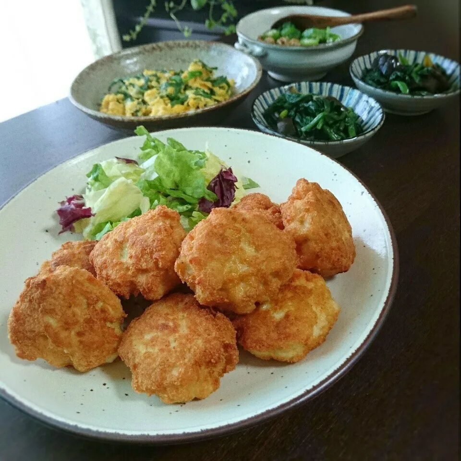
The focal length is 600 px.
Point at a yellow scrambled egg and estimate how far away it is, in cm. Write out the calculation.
Location: (166, 91)
Opposite edges: (101, 102), (234, 82)
Size in the image = sqrt((234 - 101)^2 + (102 - 82)^2) = 134 px
Actual size ≈ 13.2 cm
Distance from the camera = focal length * actual size / size in the image = 600 * 13.2 / 134 = 59.1 cm
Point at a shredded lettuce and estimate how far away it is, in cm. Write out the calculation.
Location: (156, 187)
Opposite edges: (61, 211), (255, 182)
Size in the image = sqrt((255 - 61)^2 + (211 - 182)^2) = 196 px
Actual size ≈ 15.7 cm
Distance from the camera = focal length * actual size / size in the image = 600 * 15.7 / 196 = 48.1 cm
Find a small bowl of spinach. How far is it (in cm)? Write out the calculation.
Location: (319, 116)
Opposite edges: (252, 107), (382, 123)
Size in the image = sqrt((382 - 252)^2 + (123 - 107)^2) = 131 px
Actual size ≈ 11.9 cm
Distance from the camera = focal length * actual size / size in the image = 600 * 11.9 / 131 = 54.5 cm
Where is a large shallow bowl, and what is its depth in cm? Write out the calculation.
Location: (164, 59)
Opposite edges: (70, 90), (260, 69)
Size in the image = sqrt((260 - 70)^2 + (90 - 69)^2) = 191 px
Actual size ≈ 19.5 cm
Distance from the camera = focal length * actual size / size in the image = 600 * 19.5 / 191 = 61.3 cm
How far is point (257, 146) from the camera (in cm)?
50.6
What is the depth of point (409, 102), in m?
0.551
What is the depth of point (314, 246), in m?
0.406
